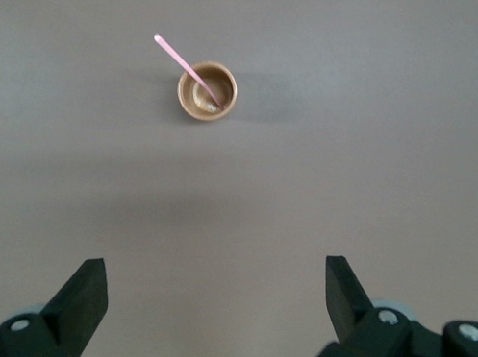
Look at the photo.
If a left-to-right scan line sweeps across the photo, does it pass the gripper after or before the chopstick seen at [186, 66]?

after

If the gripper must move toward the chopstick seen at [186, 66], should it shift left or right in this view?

left

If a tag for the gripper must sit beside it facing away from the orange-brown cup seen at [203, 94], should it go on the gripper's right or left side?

right

